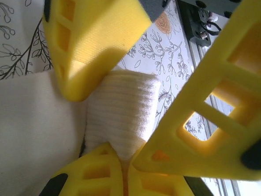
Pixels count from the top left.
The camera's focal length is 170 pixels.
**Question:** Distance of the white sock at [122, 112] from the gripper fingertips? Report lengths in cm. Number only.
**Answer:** 2.6

